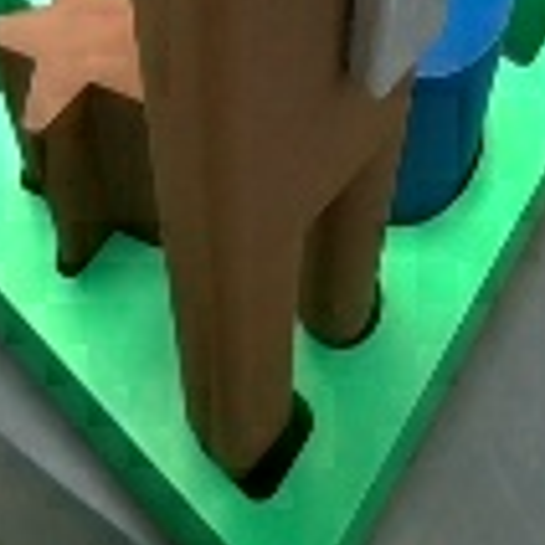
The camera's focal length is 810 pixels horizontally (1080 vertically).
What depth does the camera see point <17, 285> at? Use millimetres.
248 millimetres.
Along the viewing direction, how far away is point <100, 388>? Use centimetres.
23.5 centimetres.
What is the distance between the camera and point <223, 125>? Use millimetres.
129 millimetres.
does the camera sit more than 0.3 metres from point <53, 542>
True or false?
False.
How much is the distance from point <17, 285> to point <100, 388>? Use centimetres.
3.8 centimetres.
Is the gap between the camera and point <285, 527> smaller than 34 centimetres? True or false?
True.
